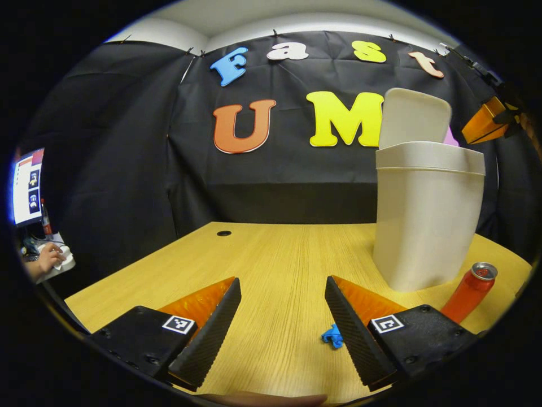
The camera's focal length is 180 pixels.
(1) Please report the distance between the lens and the spot at pixel (232, 266). (Unit: m) Digits only.
Solution: 0.353
(2) Q: distance between the wooden bench at pixel (277, 265) and the spot at pixel (226, 215) (m)? Digits only.
Solution: 0.413
(3) From this vantage point, how far off is the wooden bench at pixel (277, 265) (m)? Digits only.
Solution: 0.354
(4) Depth of the white bin at pixel (427, 218) from the viewer (m)? Digits only.
Solution: 0.171
(5) Roughly how far is the spot at pixel (337, 285) from the white bin at pixel (427, 218) in the actual scene (m)? Digits only.
Solution: 0.171
(6) I'd like to know the distance between the spot at pixel (195, 262) and the spot at pixel (169, 227). (Unit: m) Digits only.
Solution: 0.428
(7) What distance separates the spot at pixel (303, 178) from the camera (m)? Digits only.
Solution: 0.634
